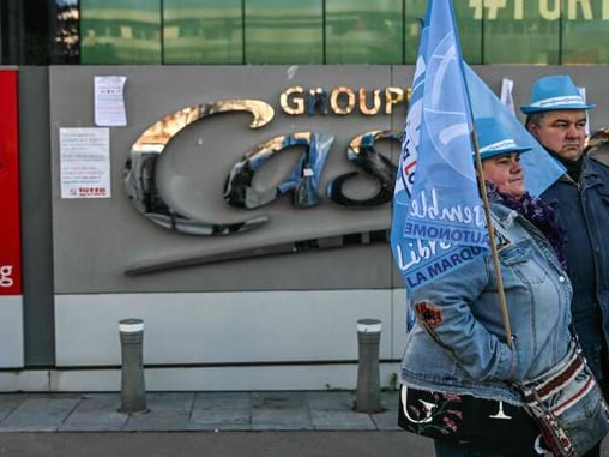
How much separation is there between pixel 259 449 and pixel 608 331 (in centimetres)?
260

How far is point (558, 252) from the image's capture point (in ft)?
11.9

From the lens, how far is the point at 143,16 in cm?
1740

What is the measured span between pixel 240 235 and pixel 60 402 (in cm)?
194

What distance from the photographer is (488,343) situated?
303 centimetres

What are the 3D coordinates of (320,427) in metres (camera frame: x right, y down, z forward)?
(0.11, 1.41, 6.33)

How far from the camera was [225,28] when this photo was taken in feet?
57.3

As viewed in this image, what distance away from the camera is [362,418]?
21.6 feet

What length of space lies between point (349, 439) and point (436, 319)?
331 centimetres

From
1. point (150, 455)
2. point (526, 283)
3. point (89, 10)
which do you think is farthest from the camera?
point (89, 10)

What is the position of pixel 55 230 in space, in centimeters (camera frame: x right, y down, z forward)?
(-200, 2, 714)

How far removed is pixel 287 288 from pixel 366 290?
65cm

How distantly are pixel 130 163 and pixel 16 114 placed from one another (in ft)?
3.28

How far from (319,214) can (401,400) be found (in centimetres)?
407

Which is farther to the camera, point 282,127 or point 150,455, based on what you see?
point 282,127

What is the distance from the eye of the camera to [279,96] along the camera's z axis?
7.11m

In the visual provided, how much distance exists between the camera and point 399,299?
289 inches

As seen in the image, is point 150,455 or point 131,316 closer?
point 150,455

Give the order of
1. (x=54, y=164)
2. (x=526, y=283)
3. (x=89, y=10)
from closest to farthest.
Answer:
(x=526, y=283)
(x=54, y=164)
(x=89, y=10)

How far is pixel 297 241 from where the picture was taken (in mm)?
7212

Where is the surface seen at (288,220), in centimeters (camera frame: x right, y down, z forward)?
(-13, -7, 720)

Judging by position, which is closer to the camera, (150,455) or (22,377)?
(150,455)

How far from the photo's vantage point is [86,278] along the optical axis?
23.5ft
